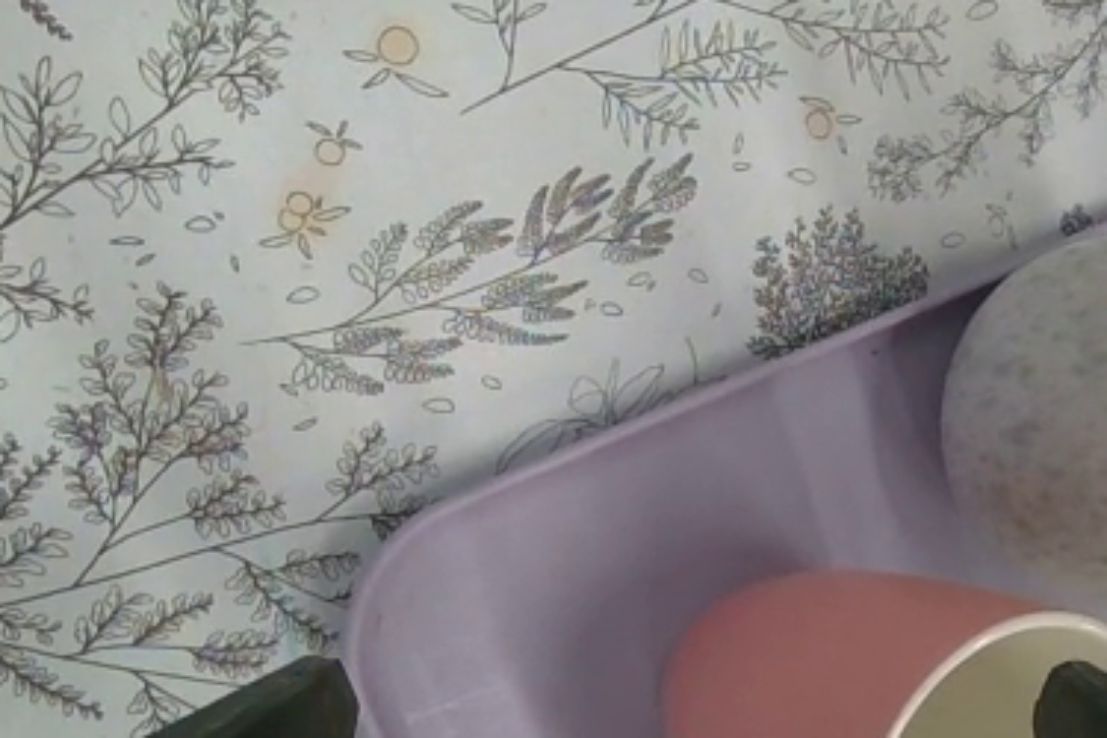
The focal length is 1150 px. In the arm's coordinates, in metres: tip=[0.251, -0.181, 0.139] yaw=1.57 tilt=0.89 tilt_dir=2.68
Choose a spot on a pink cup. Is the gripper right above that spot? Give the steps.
Pink cup: at (845, 709)
Where the gripper would land: (431, 566)
Gap right in the picture ≈ 0.053 m
Gap up in the picture ≈ -0.019 m
Picture right, in the arm's axes = (cos(yaw), sin(yaw)) = (cos(1.57), sin(1.57)) = (0.001, 1.000)
Picture up, in the arm's axes = (-sin(yaw), cos(yaw)) = (-1.000, 0.001)
Move = gap right × picture right + gap up × picture up = 0.053 × (0.001, 1.000) + (-0.019) × (-1.000, 0.001) = (0.019, 0.053) m
Goal = tip + move = (0.251, -0.181) + (0.019, 0.053) = (0.270, -0.128) m
Length of the move = √(0.019² + 0.053²) = 0.056 m
Lined up (within 0.02 m)? 0.056 ≥ 0.02, so no
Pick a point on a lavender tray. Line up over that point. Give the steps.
Lavender tray: at (518, 621)
Where the gripper would land: (431, 566)
Gap right in the picture ≈ 0.021 m
Gap up in the picture ≈ -0.014 m
Picture right, in the arm's axes = (cos(yaw), sin(yaw)) = (cos(1.57), sin(1.57)) = (0.001, 1.000)
Picture up, in the arm's axes = (-sin(yaw), cos(yaw)) = (-1.000, 0.001)
Move = gap right × picture right + gap up × picture up = 0.021 × (0.001, 1.000) + (-0.014) × (-1.000, 0.001) = (0.014, 0.021) m
Goal = tip + move = (0.251, -0.181) + (0.014, 0.021) = (0.265, -0.160) m
Length of the move = √(0.014² + 0.021²) = 0.025 m
Lined up to begin with (within 0.02 m)? 0.025 ≥ 0.02, so no
